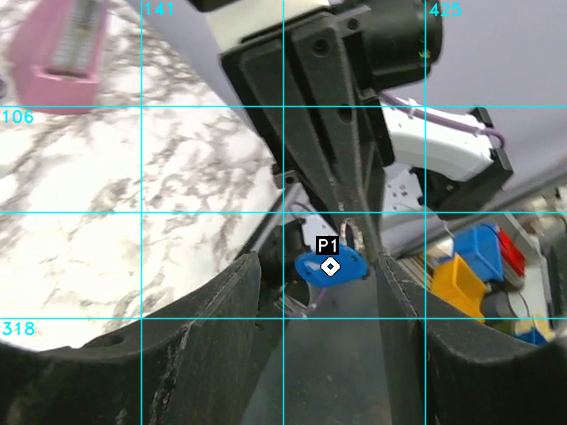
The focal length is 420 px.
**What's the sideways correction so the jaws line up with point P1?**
0.4 cm to the right

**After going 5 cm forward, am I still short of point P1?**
no

